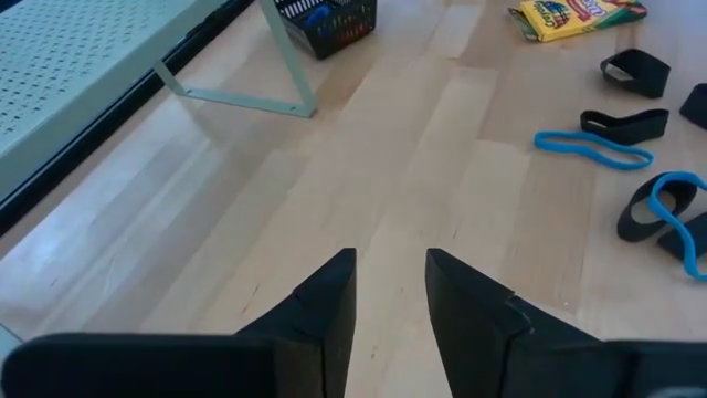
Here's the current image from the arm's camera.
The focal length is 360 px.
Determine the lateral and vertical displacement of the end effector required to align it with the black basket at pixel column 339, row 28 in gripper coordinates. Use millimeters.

You'd move 32 mm left and 106 mm up.

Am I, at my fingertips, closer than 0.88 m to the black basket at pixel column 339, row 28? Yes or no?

yes

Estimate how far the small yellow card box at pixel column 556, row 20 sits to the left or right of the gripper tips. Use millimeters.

Just about 197 mm right.

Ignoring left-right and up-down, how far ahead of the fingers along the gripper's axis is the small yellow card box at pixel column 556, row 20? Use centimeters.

Looks like 31.6 cm.

